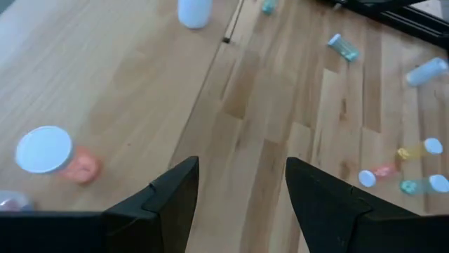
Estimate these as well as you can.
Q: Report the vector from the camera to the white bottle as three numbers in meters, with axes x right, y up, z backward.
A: -0.032, 0.119, -0.231
